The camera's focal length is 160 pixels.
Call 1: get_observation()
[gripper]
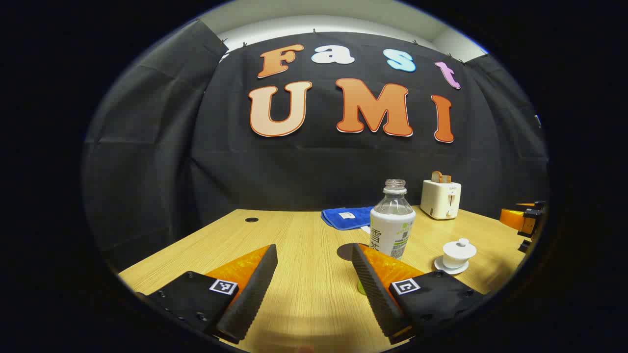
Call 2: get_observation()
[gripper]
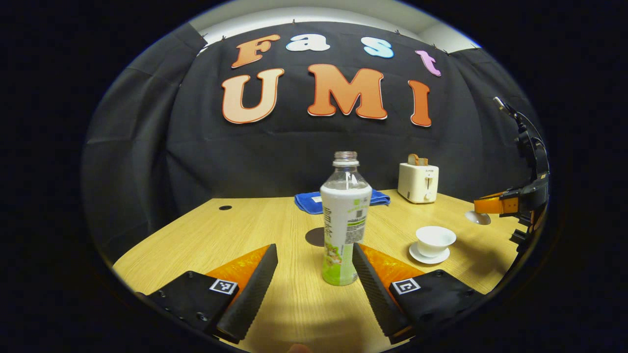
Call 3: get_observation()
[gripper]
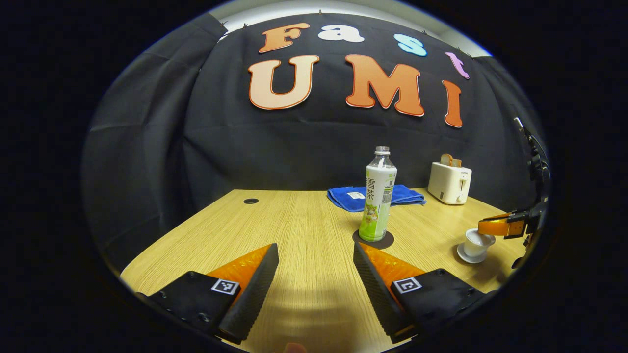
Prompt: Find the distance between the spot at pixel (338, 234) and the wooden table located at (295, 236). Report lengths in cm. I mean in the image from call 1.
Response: roughly 14.2 cm

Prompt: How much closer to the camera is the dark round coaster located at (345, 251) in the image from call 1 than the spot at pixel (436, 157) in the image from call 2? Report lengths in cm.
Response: 30.7 cm

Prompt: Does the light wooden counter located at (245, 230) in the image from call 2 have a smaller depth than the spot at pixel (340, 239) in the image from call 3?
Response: no

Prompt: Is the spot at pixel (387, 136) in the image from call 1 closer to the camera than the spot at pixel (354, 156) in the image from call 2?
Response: no

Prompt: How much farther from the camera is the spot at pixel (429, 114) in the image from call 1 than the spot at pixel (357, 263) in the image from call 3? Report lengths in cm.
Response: 46.6 cm

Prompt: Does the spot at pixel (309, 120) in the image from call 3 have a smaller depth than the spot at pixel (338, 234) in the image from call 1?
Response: no

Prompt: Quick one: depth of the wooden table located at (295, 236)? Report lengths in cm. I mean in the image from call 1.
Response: roughly 46.4 cm

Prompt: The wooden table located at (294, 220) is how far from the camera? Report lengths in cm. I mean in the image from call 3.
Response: roughly 42.6 cm

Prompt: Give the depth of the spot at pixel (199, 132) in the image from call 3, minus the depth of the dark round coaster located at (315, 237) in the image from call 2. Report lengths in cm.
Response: 21.8 cm

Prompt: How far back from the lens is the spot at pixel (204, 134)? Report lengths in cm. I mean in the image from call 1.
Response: roughly 64.7 cm

